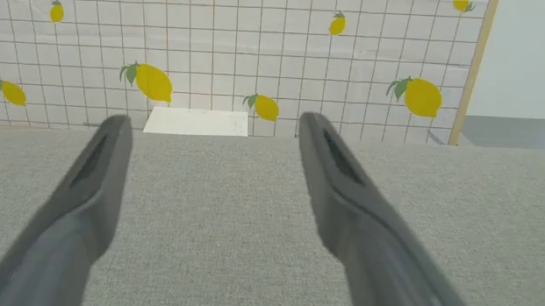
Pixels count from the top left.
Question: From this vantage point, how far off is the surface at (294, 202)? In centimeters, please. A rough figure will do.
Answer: 36 cm

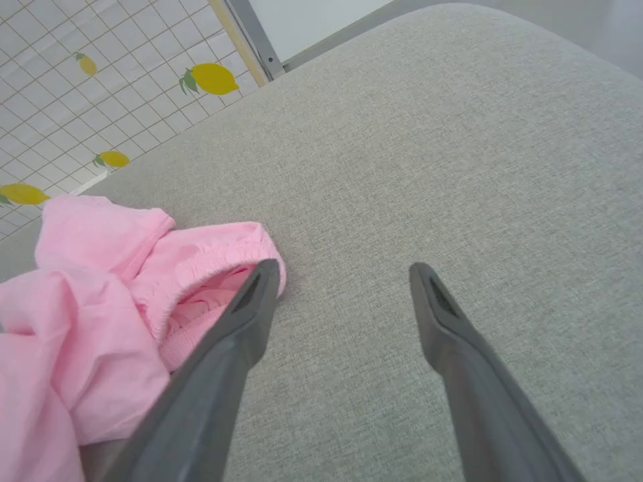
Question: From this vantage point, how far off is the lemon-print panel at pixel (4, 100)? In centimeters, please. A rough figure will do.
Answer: 69 cm

